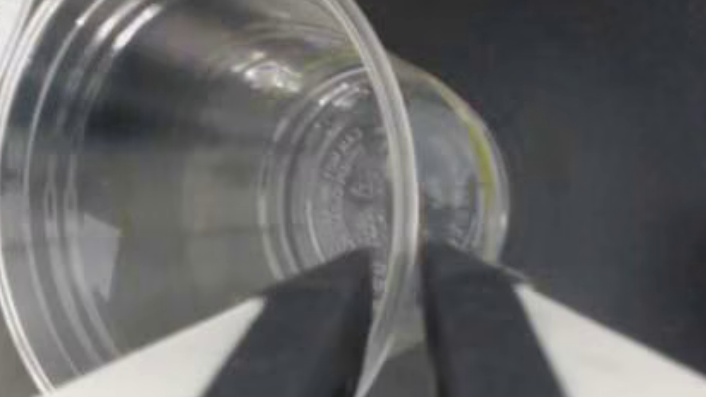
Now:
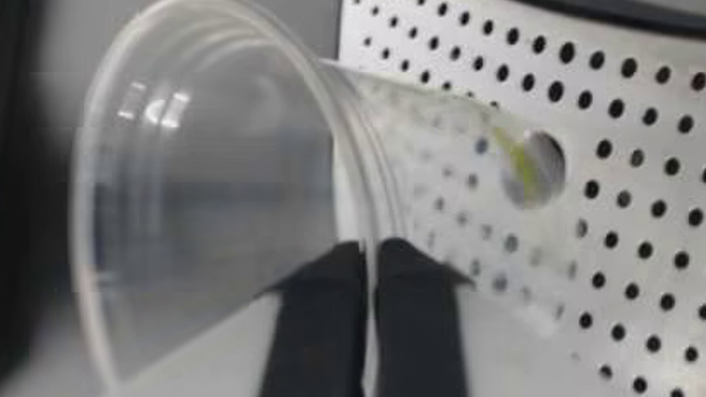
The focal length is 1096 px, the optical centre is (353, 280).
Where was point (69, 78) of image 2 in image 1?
out of view
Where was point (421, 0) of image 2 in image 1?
out of view
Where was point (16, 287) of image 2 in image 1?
out of view
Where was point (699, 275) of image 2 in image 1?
out of view
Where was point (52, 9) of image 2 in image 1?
out of view
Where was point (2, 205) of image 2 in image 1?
out of view
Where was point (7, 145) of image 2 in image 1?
out of view
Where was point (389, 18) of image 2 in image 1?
out of view
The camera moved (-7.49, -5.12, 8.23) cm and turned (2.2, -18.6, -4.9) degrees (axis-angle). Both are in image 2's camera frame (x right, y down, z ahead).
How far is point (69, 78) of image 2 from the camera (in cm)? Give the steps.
Match in image 1: out of view, so can't triangulate
Depth ≈ 53.4 cm
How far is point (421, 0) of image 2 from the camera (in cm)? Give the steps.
Match in image 1: out of view, so can't triangulate
Depth ≈ 27.7 cm
